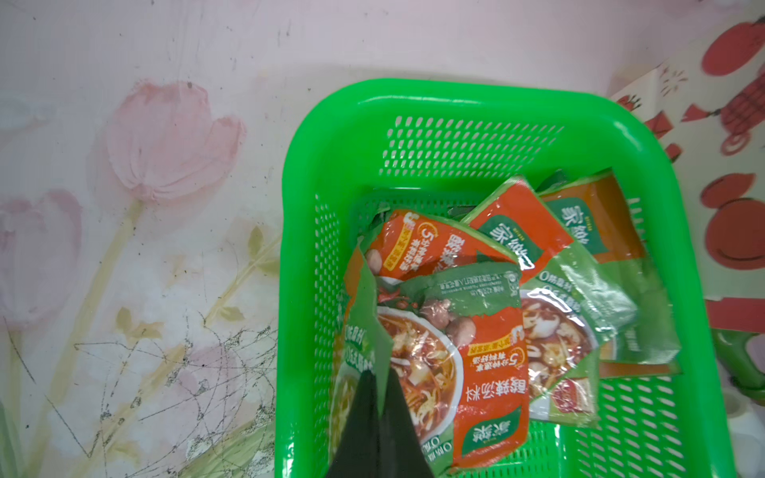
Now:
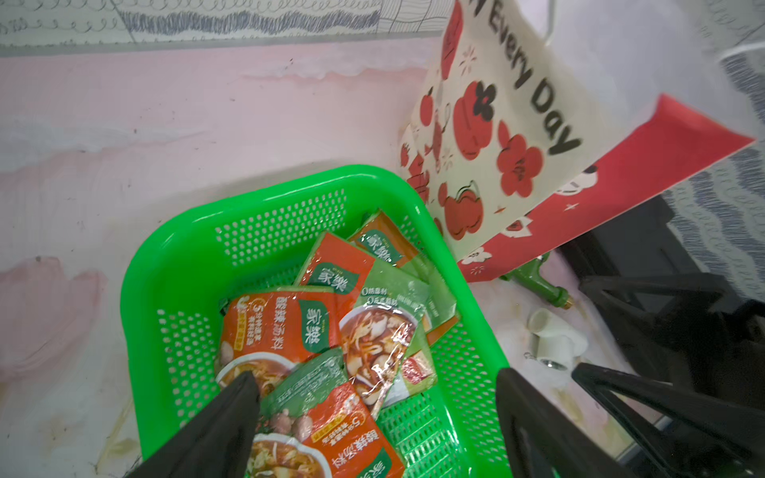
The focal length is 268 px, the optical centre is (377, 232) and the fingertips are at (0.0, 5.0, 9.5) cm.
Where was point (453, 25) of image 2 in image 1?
out of view
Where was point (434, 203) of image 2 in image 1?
[687, 196]
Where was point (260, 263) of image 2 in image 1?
[402, 183]
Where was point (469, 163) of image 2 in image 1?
out of view
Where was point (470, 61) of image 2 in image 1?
out of view
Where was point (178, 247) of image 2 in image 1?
[354, 124]
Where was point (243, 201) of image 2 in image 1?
[442, 93]
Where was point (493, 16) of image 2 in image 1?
out of view
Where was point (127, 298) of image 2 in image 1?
[291, 165]
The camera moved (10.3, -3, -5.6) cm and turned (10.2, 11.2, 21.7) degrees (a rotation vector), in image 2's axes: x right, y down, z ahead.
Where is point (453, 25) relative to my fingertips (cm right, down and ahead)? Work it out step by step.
Same point in image 1: out of view, so can't triangulate
Estimated depth ≈ 23.4 cm
Right of the camera ≈ 6.7 cm
Down from the camera ≈ -16.9 cm
Offset = (right, down, depth) − fingertips = (6.7, -16.9, 23.4) − (0.0, 5.0, 9.5) = (6.7, -21.9, 13.9) cm
Would closing now pinch that exact spot? no
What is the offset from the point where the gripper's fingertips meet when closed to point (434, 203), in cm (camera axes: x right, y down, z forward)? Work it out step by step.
Same point in image 1: (687, 196)
Lens distortion: small
Without the rotation = (687, 196) rotated by (-10.2, -11.2, -21.7) degrees = (560, 163)
Shift in x = 560 − 434 = 126 px
Pixels from centre = 560 − 377 = 183 px
Depth = (focal length × move right − pixels from centre × move ahead) / shift = (268 × 10.3 − 183 × (-5.6)) / 126 = (2760.4 − (-1024.8)) / 126 = 3785.2 / 126 = 30.0 cm
Right of the camera ≈ 6.4 cm
Down from the camera ≈ -3.0 cm
Offset = (right, down, depth) − fingertips = (6.4, -3.0, 30.0) − (0.0, 5.0, 9.5) = (6.4, -8.0, 20.5) cm
Would closing now pinch that exact spot? no
